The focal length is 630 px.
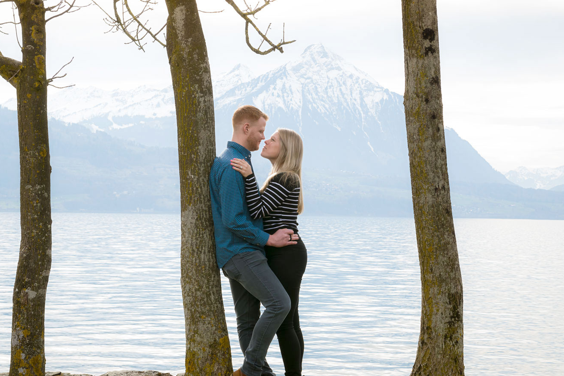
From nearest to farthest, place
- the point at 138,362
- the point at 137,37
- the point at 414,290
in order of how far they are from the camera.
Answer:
the point at 137,37 → the point at 138,362 → the point at 414,290

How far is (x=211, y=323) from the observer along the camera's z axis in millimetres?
5496

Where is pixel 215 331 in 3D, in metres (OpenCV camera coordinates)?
(-0.58, 1.25, 5.51)

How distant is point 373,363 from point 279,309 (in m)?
14.1

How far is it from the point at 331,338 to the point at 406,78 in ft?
56.8

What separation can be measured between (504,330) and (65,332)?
16.7 m

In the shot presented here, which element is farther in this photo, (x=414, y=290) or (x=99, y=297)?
(x=414, y=290)

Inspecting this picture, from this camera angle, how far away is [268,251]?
5521 mm

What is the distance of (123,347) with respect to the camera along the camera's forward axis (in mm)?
19434

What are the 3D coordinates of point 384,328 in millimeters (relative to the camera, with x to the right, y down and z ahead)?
(4004, 5473, 24787)

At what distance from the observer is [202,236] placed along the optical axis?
216 inches

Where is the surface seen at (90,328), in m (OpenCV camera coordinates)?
(-6.84, 5.02, 22.46)

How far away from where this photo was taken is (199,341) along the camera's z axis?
5491mm

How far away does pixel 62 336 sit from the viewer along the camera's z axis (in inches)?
818

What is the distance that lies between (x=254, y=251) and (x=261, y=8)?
318 cm

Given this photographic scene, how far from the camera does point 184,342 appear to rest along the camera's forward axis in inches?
832

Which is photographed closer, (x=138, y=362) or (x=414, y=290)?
(x=138, y=362)

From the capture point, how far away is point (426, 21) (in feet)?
20.1

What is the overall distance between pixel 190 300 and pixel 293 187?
1340 millimetres

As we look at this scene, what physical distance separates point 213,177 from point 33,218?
1713 millimetres

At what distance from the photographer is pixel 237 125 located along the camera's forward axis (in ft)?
18.1

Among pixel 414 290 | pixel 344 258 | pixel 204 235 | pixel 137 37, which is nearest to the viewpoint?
pixel 204 235

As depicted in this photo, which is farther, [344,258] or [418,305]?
[344,258]
